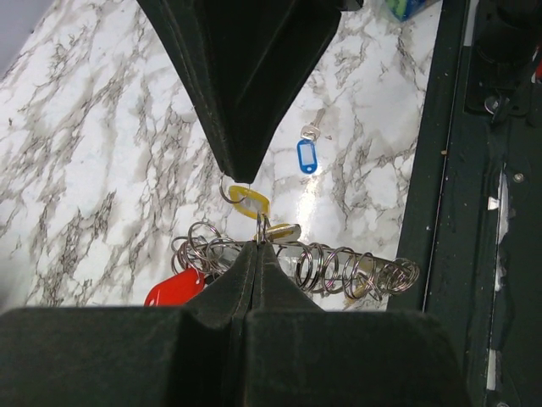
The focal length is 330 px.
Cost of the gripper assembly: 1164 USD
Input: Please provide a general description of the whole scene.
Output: A black gripper is positioned above a white and grey marbled surface. Beneath it is a cluster of metal rings around a pale bar, with red and yellow tags among them, while a blue tag lies separately nearby. A dark frame runs along the right side of the view.
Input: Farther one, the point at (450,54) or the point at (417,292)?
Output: The point at (450,54)
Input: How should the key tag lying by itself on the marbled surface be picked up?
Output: Gently, by its flat body or ring
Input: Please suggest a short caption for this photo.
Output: Gripper above key rings and coloured tags
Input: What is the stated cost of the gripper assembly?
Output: The stated cost of the gripper assembly is 1164 USD.
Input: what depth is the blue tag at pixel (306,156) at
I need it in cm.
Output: 42.9 cm
